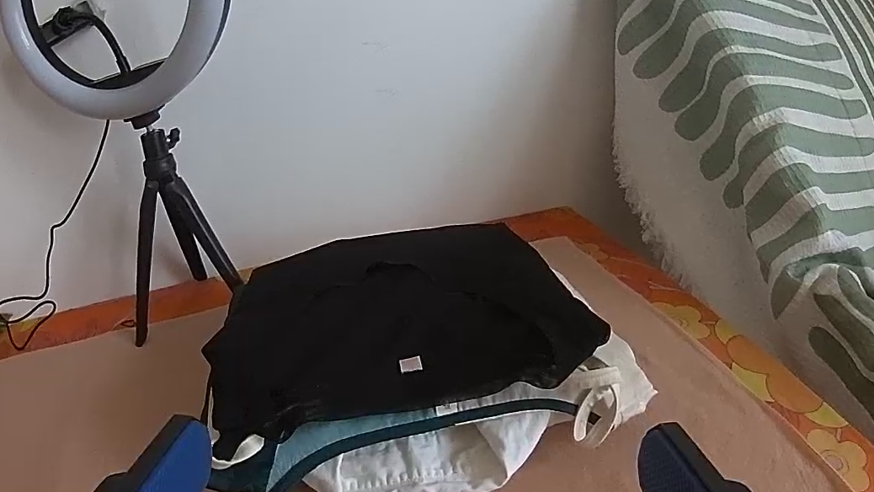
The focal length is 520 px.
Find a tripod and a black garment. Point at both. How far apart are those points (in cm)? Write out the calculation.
Tripod: pixel (165, 187), depth ≈ 44.1 cm
Black garment: pixel (324, 335), depth ≈ 33.4 cm
Gap in the image plane ≈ 21.4 cm
Depth gap = 44.1 − 33.4 = 10.7 cm
Total distance = √(gap in the image plane² + depth gap²) = √(21.4² + 10.7²) = 23.9 cm
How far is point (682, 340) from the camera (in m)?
0.42
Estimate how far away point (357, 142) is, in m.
0.57
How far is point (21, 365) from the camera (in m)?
0.44
